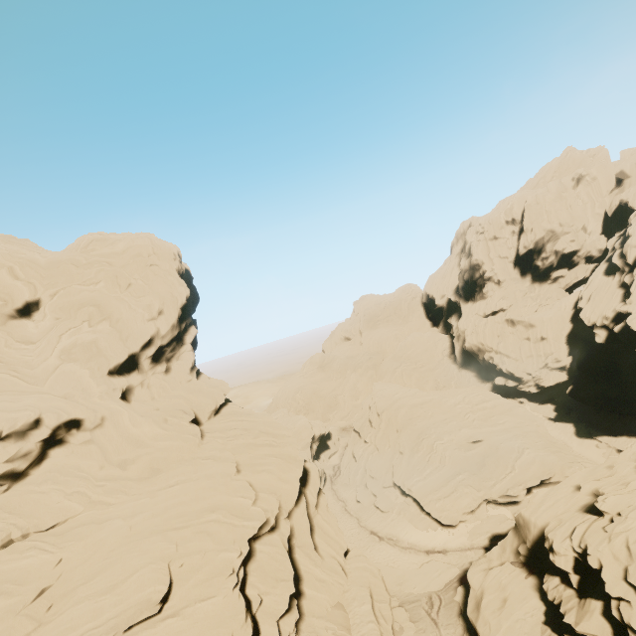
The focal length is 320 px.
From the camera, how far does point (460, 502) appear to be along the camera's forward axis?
37.4 metres

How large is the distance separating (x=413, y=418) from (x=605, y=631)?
108ft

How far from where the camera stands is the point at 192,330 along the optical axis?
34.0 m

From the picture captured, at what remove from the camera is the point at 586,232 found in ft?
207

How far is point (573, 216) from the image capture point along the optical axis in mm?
60188

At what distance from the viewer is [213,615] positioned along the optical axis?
1761cm

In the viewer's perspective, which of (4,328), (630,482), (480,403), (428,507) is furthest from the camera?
(480,403)

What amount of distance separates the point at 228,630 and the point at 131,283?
2779 cm

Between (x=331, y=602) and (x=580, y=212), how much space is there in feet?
246

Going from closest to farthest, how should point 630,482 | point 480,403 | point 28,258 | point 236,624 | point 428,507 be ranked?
point 236,624, point 630,482, point 28,258, point 428,507, point 480,403

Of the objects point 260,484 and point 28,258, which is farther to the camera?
point 28,258

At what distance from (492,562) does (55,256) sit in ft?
161

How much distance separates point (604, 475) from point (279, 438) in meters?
26.3

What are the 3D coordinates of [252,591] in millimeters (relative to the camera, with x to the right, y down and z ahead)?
(-4129, 17367, 20172)

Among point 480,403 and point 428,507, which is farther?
point 480,403

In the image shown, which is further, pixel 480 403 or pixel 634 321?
pixel 480 403

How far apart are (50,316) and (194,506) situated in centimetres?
2079

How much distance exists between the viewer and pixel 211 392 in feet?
107

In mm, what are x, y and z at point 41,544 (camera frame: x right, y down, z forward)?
(-16917, 13819, 19438)

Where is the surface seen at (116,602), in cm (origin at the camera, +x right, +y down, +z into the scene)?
(-1086, 1536, 1716)

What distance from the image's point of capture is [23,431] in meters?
21.6

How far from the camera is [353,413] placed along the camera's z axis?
258 feet

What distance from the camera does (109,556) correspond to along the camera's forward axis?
1911cm
